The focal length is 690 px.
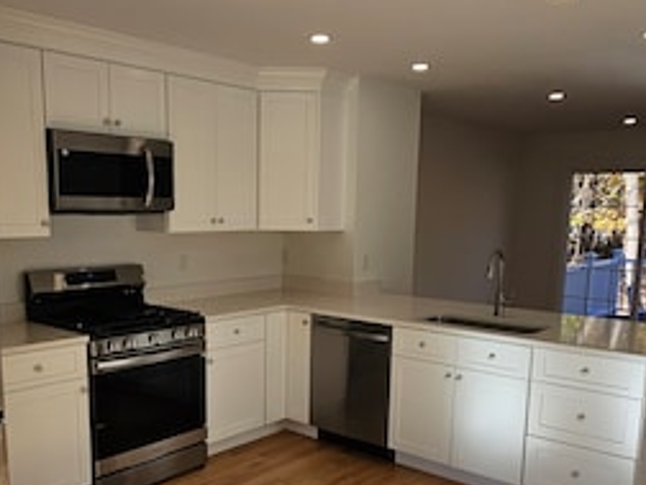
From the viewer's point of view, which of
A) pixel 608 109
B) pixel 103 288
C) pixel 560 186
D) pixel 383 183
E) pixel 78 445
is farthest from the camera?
pixel 560 186

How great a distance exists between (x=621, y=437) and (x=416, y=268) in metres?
3.98

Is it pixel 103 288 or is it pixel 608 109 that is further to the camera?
pixel 608 109

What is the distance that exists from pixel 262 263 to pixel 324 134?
3.62 ft

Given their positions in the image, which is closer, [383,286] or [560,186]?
[383,286]

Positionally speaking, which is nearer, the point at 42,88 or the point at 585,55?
the point at 42,88

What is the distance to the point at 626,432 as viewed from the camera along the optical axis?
10.6ft

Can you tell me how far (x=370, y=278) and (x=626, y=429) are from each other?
2.27m

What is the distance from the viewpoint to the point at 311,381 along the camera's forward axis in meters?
4.43

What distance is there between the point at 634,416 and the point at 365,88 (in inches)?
110

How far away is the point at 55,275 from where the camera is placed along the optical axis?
151 inches

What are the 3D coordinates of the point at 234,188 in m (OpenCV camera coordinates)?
(-0.59, -0.33, 4.51)

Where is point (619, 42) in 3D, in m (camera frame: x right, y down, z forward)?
(1.59, -1.05, 3.92)

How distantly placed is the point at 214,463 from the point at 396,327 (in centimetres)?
138

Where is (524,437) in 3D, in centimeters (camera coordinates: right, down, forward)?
(105, 104, 355)

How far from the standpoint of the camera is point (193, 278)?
4.70 metres

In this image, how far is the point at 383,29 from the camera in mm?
3654

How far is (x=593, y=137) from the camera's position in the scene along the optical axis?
8.30 meters

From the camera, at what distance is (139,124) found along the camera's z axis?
3958mm

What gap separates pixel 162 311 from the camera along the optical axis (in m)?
3.90

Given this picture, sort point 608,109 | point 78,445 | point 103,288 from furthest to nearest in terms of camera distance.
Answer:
point 608,109 → point 103,288 → point 78,445

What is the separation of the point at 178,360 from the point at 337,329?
3.45ft

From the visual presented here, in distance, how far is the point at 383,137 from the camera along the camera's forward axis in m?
5.09
